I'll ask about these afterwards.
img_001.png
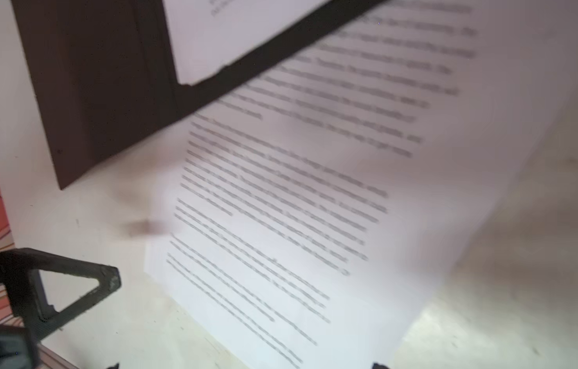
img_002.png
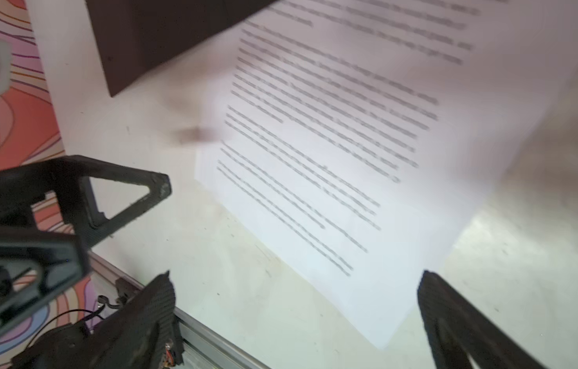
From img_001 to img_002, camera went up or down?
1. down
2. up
1
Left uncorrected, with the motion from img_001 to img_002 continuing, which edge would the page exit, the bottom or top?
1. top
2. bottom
1
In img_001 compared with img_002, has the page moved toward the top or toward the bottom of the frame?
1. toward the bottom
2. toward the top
1
